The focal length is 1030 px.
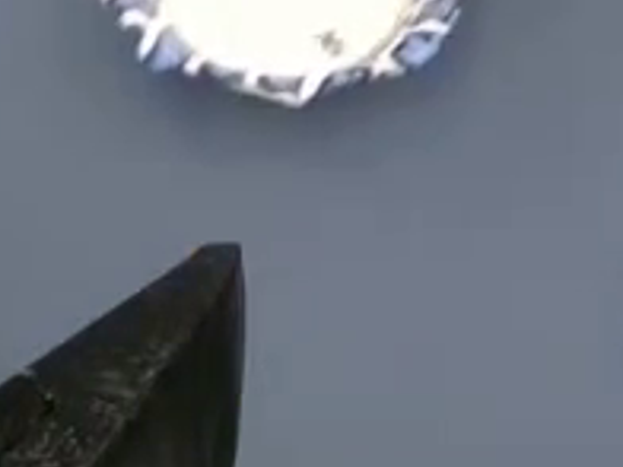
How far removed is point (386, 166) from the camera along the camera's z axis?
510mm

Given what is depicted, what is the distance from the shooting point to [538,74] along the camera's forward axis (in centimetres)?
53.7

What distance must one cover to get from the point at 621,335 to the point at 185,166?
22.1 cm

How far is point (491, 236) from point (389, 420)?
0.103 m

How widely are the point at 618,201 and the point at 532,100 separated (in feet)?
0.226

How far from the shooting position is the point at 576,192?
0.511 metres

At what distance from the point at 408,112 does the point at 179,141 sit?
0.117 metres

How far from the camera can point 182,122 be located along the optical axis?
50.9 cm

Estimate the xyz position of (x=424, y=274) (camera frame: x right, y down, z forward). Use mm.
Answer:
(53, 18, 489)

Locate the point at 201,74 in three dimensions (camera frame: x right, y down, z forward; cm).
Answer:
(-5.5, -8.2, 52.0)

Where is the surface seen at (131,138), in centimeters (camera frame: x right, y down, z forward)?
(-8.7, -4.8, 50.5)

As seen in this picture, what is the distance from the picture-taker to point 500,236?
0.499 m

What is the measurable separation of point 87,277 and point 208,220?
2.39 inches

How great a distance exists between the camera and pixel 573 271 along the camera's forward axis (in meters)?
0.494

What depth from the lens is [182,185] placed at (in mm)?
497

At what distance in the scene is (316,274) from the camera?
1.591 feet

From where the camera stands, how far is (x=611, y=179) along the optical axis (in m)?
0.515

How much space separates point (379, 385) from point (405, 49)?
16.0 centimetres
